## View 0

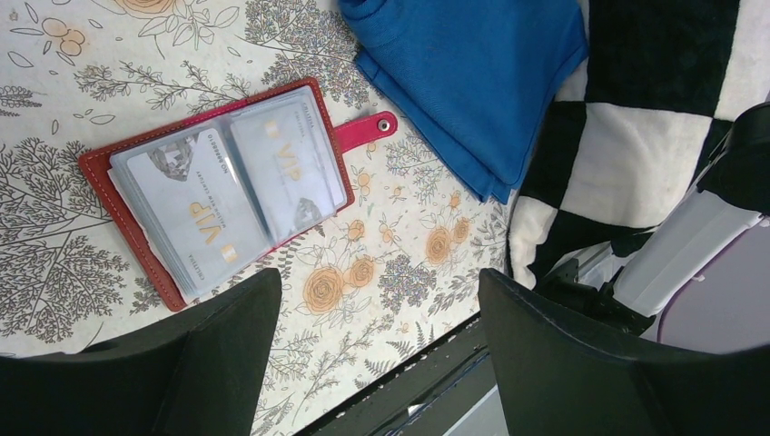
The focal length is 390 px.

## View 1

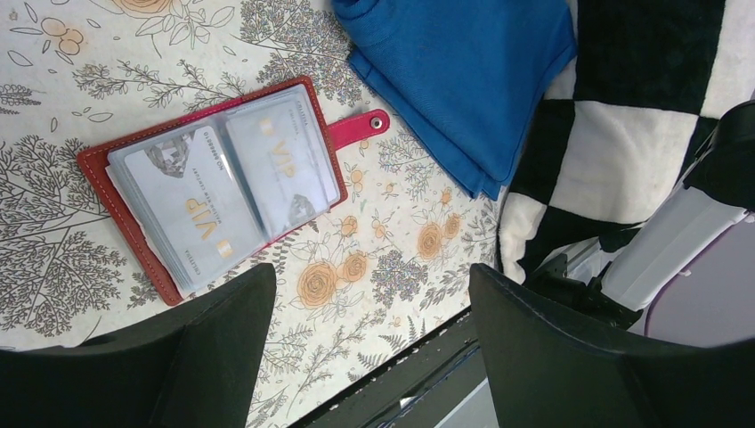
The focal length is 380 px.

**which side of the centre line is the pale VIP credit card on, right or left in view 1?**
left

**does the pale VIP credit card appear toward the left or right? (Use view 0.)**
left

